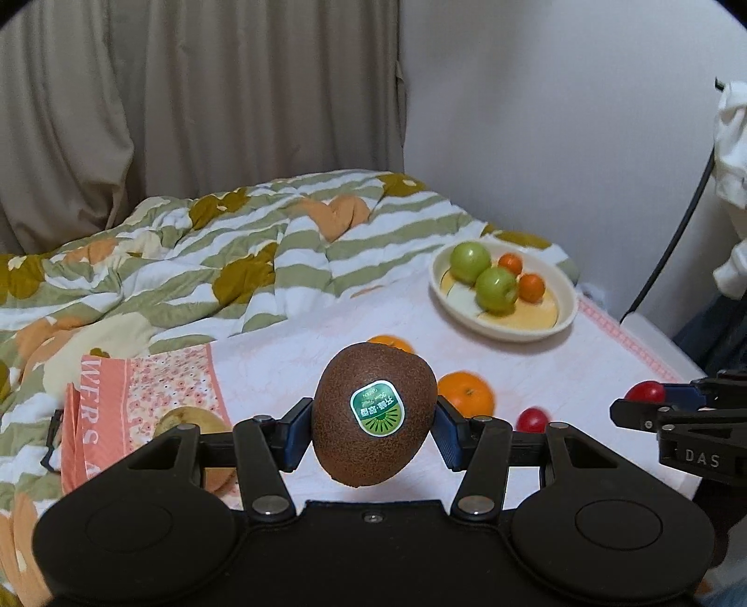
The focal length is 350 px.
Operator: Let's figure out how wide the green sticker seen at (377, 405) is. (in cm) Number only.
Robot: 1.8
